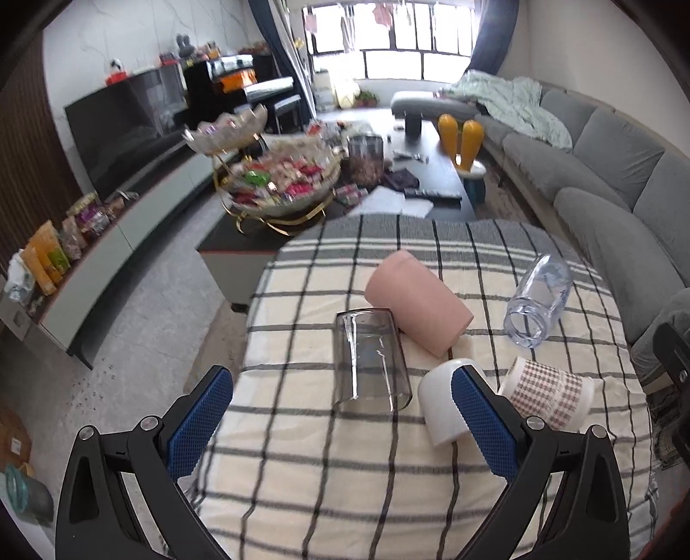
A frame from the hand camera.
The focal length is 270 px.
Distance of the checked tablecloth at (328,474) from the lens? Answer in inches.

Roughly 7.9 inches.

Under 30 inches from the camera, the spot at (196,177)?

no

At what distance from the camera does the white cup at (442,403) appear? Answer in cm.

18.7 centimetres.

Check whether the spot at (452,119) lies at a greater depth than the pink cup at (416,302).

yes

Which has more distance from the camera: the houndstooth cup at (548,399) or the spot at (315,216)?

the spot at (315,216)

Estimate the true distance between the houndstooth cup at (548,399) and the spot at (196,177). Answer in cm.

Somewhere around 200.1 centimetres.

